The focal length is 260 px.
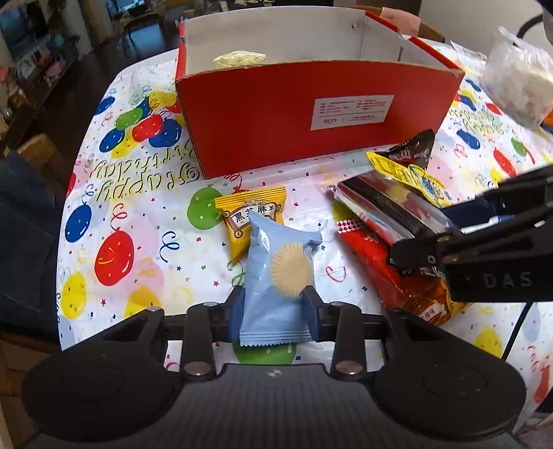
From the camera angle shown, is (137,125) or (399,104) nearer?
(399,104)

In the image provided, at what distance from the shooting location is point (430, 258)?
121 millimetres

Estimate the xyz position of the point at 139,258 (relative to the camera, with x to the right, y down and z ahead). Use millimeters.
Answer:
(-114, 24, 198)

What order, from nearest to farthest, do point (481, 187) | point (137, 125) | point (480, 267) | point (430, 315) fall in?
point (480, 267), point (430, 315), point (481, 187), point (137, 125)

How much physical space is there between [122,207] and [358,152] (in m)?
0.246

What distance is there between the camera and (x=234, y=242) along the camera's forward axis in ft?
0.608

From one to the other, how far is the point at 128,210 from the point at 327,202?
0.612ft

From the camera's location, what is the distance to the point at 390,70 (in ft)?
0.545

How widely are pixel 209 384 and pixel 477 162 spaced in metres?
0.370

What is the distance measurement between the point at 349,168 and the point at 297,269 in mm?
133

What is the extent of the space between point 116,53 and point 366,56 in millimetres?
3578

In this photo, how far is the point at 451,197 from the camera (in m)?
0.226

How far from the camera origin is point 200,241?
0.205 meters

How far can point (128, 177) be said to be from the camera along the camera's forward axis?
0.243 m

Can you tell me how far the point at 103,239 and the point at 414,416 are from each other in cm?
25.7

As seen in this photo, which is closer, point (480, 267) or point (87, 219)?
point (480, 267)

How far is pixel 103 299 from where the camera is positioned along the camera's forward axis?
18.0cm

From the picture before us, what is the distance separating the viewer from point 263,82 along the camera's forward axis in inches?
6.25

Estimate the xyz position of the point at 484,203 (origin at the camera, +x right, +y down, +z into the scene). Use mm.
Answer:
(142, -18, 131)

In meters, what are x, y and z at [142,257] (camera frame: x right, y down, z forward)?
(-0.111, 0.023, 0.199)

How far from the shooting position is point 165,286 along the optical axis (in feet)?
0.613

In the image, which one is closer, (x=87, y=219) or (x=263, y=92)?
(x=263, y=92)

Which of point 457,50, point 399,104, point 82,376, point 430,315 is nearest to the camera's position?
point 82,376
